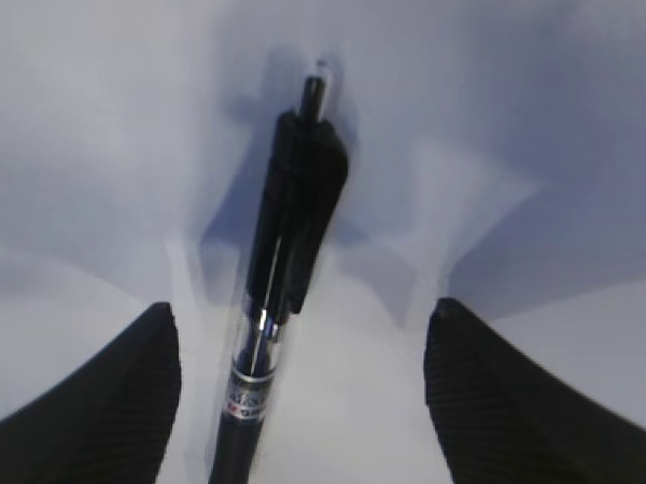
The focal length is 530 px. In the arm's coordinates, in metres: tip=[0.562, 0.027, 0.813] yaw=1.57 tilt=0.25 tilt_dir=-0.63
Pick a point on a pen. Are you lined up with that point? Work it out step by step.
Pen: pixel (285, 259)
Where the gripper would land: (299, 308)
Gap right in the image ≈ -0.004 m
Gap up in the image ≈ 0.015 m
Image right, in the arm's axes = (cos(yaw), sin(yaw)) = (cos(1.57), sin(1.57)) = (0.001, 1.000)
Image up, in the arm's axes = (-sin(yaw), cos(yaw)) = (-1.000, 0.001)
Move = gap right × image right + gap up × image up = -0.004 × (0.001, 1.000) + 0.015 × (-1.000, 0.001) = (-0.015, -0.004) m
Target = tip + move = (0.562, 0.027) + (-0.015, -0.004) = (0.547, 0.023) m
Distance to move = √((-0.015)² + (-0.004)²) = 0.016 m
Lined up (within 0.02 m)? 0.016 < 0.02, so yes
